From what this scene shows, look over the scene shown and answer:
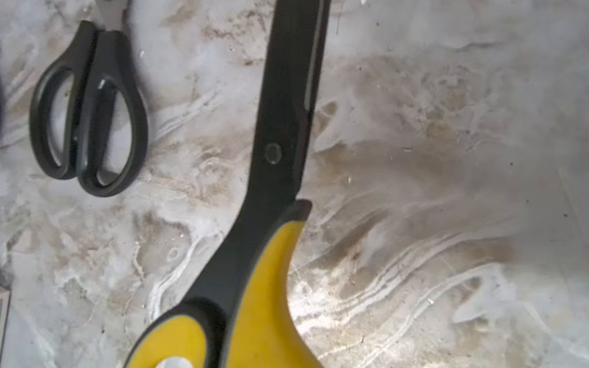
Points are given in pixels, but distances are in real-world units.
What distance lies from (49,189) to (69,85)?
5.4 centimetres

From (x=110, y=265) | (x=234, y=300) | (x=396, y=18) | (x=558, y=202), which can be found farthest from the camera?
(x=110, y=265)

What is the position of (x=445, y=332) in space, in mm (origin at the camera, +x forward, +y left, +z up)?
(155, -68, -62)

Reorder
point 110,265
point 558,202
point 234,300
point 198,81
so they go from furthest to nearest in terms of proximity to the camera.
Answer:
point 110,265, point 198,81, point 558,202, point 234,300

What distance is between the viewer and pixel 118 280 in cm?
21.7

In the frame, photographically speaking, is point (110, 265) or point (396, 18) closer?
point (396, 18)

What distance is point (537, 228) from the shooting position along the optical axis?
0.14 metres

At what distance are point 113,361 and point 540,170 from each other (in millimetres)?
237

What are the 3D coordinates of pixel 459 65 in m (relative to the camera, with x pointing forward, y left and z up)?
(0.149, -0.067, 0.044)

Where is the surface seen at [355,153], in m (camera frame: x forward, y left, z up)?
(0.166, -0.028, 0.012)

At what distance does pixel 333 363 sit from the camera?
17.5 cm

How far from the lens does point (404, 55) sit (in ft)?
0.52

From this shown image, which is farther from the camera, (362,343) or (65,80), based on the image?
(65,80)

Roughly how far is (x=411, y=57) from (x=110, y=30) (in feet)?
0.46

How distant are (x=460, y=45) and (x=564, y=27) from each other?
38 millimetres

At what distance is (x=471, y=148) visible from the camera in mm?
149

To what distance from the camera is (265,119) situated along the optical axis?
0.302ft

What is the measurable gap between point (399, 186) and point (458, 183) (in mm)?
24

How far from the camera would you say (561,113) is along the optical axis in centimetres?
13.6

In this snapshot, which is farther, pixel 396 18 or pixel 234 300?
pixel 396 18

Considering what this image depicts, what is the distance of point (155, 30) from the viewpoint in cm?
19.8

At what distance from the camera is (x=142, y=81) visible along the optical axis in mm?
203
